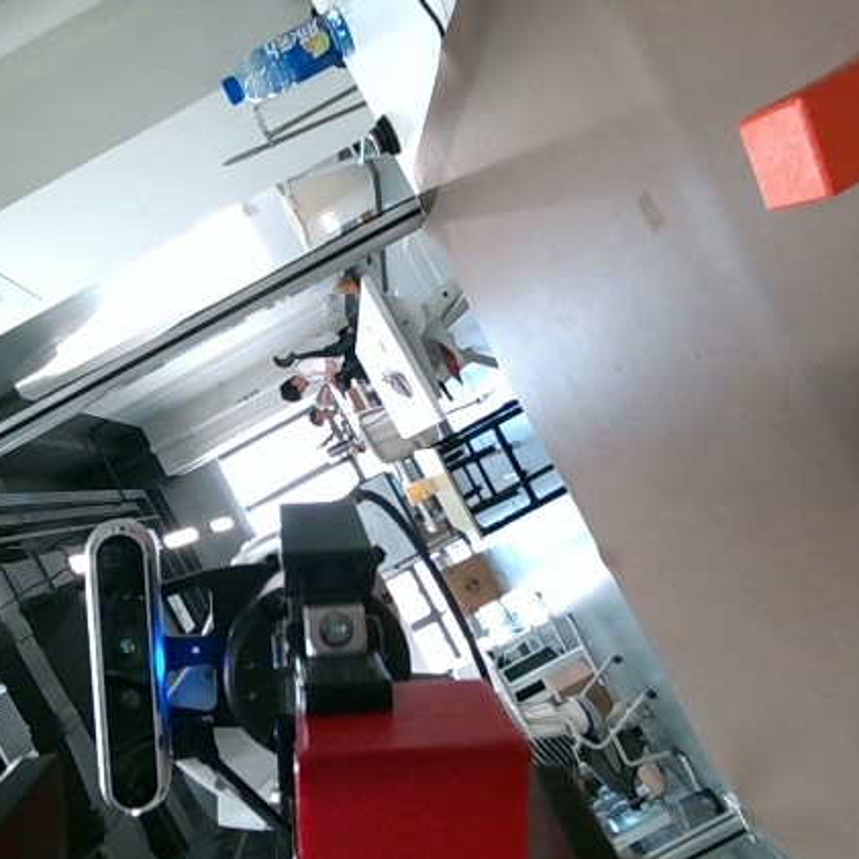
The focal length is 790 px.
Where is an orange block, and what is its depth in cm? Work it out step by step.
Pixel: (833, 129)
Edge pixels: (810, 87), (858, 184)
Size in the image = sqrt((858 - 810)**2 + (184 - 87)**2) = 108 px
Actual size ~ 4.9 cm
Distance from the camera = focal length * actual size / size in the image = 790 * 4.9 / 108 = 35.8 cm
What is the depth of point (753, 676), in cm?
91.7
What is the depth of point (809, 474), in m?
0.589
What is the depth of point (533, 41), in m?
0.644
